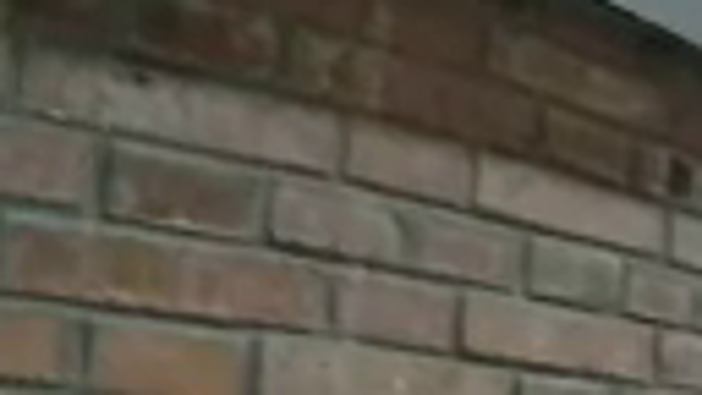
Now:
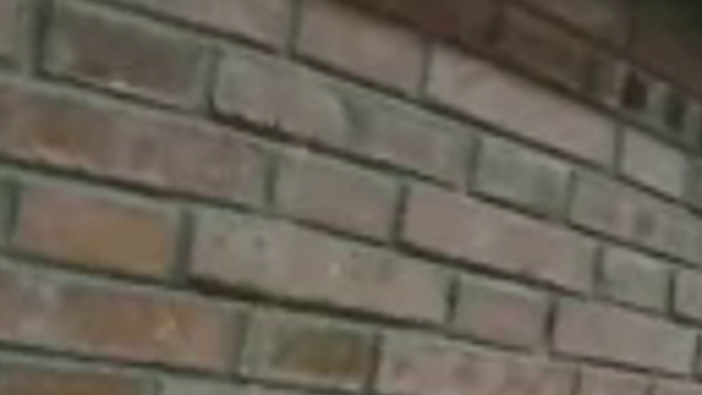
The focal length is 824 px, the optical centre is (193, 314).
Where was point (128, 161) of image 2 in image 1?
[195, 295]
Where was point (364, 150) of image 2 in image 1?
[419, 264]
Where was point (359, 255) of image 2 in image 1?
[422, 366]
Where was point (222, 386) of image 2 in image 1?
out of view
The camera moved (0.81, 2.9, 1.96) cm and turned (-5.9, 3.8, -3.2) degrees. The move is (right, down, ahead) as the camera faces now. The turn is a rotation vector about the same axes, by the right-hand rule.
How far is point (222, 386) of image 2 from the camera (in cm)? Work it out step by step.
Match in image 1: out of view, so can't triangulate
Depth by eye ≈ 58.1 cm
